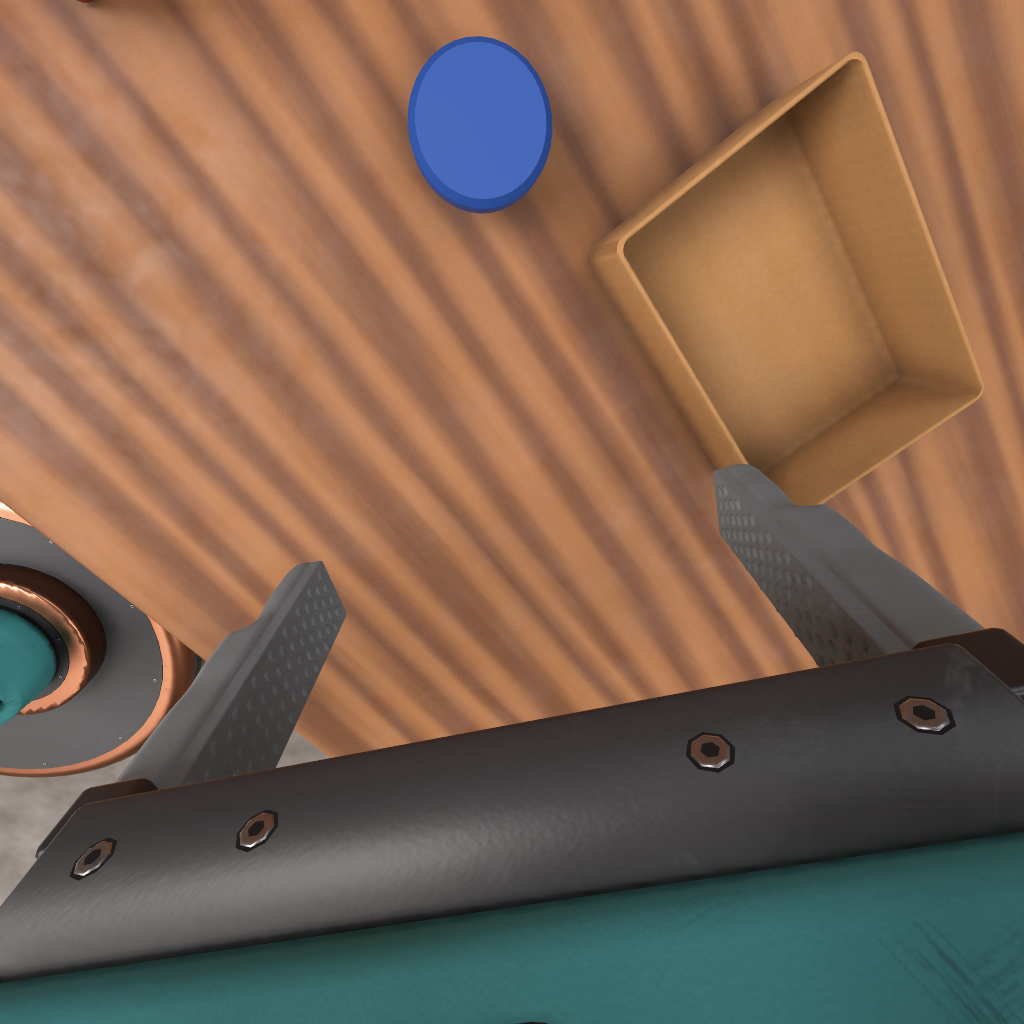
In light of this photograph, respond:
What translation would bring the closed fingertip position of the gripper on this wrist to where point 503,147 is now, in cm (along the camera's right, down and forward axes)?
(-0.7, -23.6, 18.0)

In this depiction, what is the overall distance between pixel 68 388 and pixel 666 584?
553 mm

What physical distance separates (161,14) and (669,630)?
63.9 centimetres

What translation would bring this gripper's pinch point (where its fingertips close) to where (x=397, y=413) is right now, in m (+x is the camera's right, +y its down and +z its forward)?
(-0.100, -0.094, 0.306)

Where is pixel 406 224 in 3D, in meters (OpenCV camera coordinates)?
(-0.080, -0.219, 0.407)

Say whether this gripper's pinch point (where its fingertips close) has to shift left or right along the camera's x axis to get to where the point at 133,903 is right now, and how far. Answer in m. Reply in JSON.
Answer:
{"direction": "left", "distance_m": 0.041}

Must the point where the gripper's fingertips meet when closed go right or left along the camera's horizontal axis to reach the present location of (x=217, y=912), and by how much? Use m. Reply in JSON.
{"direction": "left", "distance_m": 0.031}

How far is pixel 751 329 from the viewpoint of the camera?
1.497 feet

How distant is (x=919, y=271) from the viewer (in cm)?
38.4

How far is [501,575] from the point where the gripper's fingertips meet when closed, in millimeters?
378

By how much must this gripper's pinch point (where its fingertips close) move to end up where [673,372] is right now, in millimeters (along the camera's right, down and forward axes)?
(123, -117, 260)

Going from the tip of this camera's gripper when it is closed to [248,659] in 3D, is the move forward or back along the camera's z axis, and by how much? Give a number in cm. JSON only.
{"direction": "back", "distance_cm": 3.6}

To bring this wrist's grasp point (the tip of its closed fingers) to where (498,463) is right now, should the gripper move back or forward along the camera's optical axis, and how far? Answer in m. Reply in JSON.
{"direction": "forward", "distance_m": 0.331}

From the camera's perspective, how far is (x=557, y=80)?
0.383 m

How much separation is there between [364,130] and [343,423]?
8.44 inches

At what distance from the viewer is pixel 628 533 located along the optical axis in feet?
1.714

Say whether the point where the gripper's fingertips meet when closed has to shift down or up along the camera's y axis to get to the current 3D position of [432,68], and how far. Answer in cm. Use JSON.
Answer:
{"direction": "up", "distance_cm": 27.0}

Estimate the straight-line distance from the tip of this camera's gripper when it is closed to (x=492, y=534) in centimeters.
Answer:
35.7

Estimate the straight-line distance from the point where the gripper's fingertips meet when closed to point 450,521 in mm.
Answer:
353

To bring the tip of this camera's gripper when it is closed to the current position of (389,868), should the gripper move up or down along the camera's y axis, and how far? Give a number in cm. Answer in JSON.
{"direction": "down", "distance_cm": 2.5}
